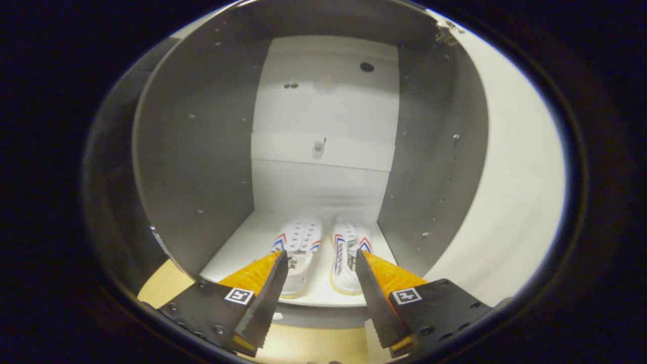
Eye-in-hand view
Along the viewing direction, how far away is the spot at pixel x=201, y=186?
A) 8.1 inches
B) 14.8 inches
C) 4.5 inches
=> A)
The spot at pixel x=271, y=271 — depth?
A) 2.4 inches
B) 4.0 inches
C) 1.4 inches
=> B)
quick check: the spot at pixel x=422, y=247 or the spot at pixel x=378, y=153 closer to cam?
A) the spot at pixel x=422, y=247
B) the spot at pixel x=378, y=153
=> A)
